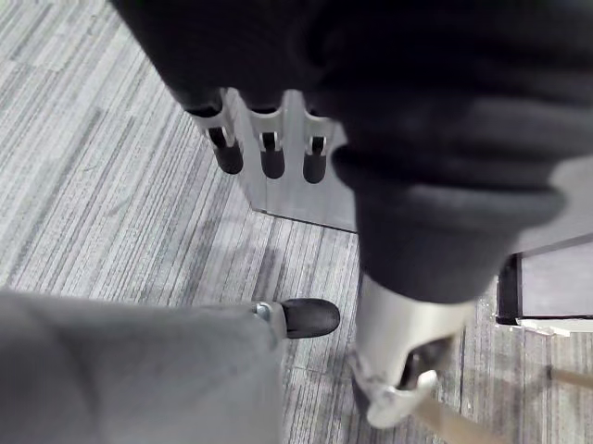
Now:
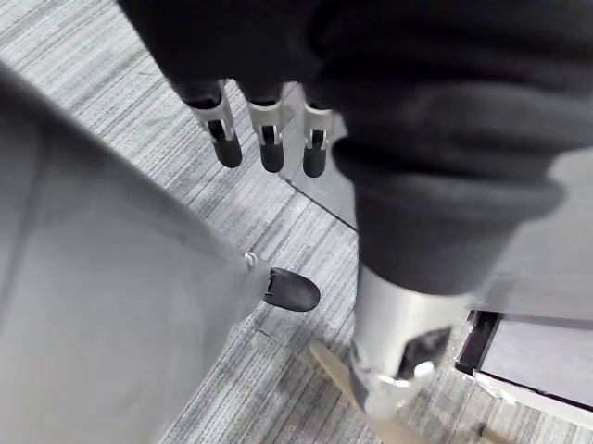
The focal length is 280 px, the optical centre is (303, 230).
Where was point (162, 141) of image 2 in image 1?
[130, 224]
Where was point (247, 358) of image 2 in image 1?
[294, 399]
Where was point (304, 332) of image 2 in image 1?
[338, 351]
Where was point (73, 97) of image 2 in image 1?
[31, 219]
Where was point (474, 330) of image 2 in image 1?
[501, 279]
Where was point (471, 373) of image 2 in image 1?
[515, 322]
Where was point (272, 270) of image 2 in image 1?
[284, 305]
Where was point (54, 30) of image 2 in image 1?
out of view
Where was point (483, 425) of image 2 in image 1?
[549, 367]
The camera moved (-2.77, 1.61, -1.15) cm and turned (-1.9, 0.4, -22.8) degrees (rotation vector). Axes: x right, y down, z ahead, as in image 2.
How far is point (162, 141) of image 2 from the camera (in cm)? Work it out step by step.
In image 1: (130, 224)
Lens distortion: small
Corrected for the turn = (130, 224) rotated by (1.9, -0.4, 22.8) degrees = (144, 147)
Parallax in x = 144 - 162 = -18 px
Pixels from centre = 144 - 303 = -159 px
Depth = (focal length * move right - pixels from centre * move ahead) / parallax = (280 * (-2.77) - (-159) * (-1.15)) / (-18) = (-775.6 - 182.85) / (-18) = -958.45 / (-18) = 53.2 cm
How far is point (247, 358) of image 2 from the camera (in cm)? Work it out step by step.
In image 1: (294, 399)
Lens distortion: small
Corrected for the turn = (294, 399) rotated by (1.9, -0.4, 22.8) degrees = (230, 370)
Parallax in x = 230 - 247 = -17 px
Pixels from centre = 230 - 303 = -73 px
Depth = (focal length * move right - pixels from centre * move ahead) / parallax = (280 * (-2.77) - (-73) * (-1.15)) / (-17) = (-775.6 - 83.95) / (-17) = -859.55 / (-17) = 50.6 cm
